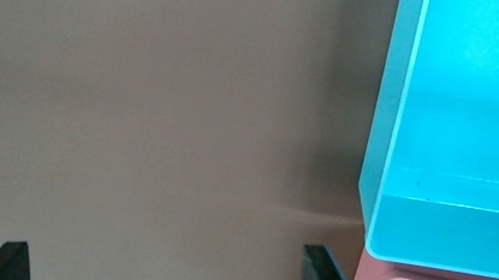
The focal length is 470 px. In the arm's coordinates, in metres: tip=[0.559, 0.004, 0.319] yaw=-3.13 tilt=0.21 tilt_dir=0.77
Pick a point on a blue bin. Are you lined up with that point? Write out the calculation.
Blue bin: at (402, 72)
Where the gripper would land: (235, 64)
Error right in the picture ≈ 0.138 m
Error up in the picture ≈ 0.012 m
Picture right, in the arm's axes = (cos(yaw), sin(yaw)) = (cos(-3.13), sin(-3.13)) = (-1.000, -0.012)
Picture up, in the arm's axes = (-sin(yaw), cos(yaw)) = (0.012, -1.000)
Move = error right · picture right + error up · picture up = 0.138 · (-1.000, -0.012) + 0.012 · (0.012, -1.000) = (-0.138, -0.014) m
New position = tip + move = (0.559, 0.004) + (-0.138, -0.014) = (0.421, -0.010) m
Length of the move = √((-0.138)² + (-0.014)²) = 0.139 m
Lined up (within 0.02 m)? 0.139 ≥ 0.02, so no
